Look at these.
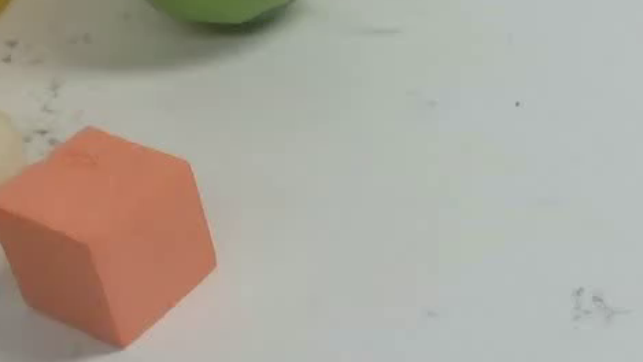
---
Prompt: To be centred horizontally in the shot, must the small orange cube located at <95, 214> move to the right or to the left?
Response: right

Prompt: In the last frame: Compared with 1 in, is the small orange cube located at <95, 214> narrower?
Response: no

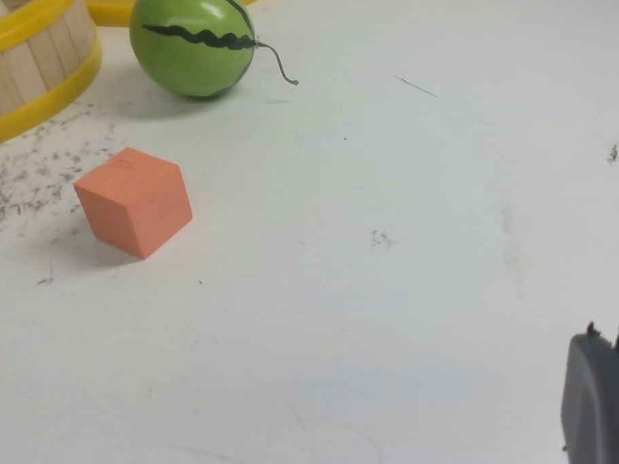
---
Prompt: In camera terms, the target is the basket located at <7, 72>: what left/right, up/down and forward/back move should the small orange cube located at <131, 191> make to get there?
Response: left: 4 in, then up: 3 in, then forward: 3 in

